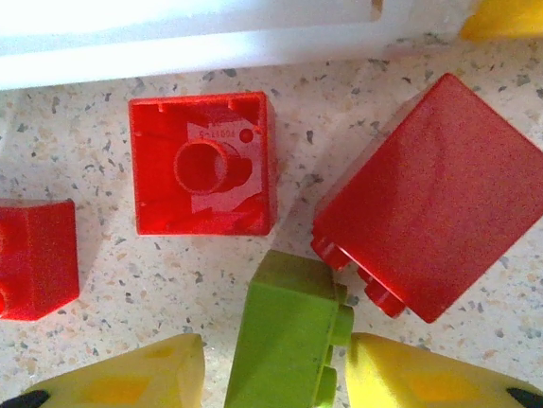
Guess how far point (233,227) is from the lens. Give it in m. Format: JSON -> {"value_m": 0.085}
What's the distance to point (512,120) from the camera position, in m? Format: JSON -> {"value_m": 0.097}
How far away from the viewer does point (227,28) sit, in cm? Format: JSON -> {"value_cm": 7.0}
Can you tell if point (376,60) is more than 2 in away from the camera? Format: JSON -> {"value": true}
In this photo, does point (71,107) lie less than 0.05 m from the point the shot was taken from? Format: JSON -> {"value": false}
